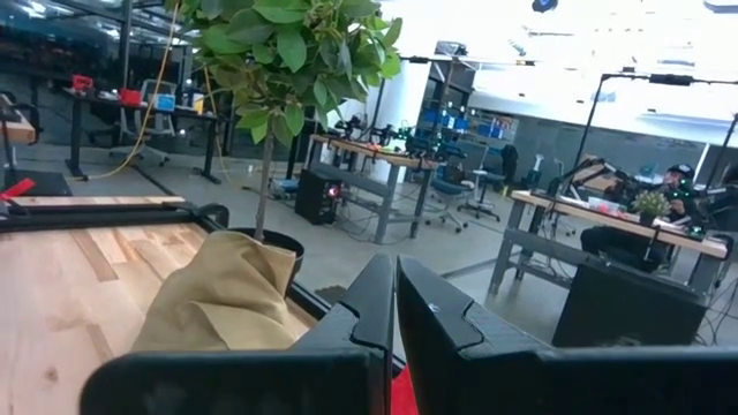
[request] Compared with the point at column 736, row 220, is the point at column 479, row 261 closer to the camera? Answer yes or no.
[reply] No.
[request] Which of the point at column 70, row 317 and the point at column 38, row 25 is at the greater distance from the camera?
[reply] The point at column 38, row 25.
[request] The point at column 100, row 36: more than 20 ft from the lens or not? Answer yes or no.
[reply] No.
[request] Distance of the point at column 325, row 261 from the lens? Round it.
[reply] 9 ft or so.
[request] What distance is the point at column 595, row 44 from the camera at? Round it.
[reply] Estimated at 14 ft.
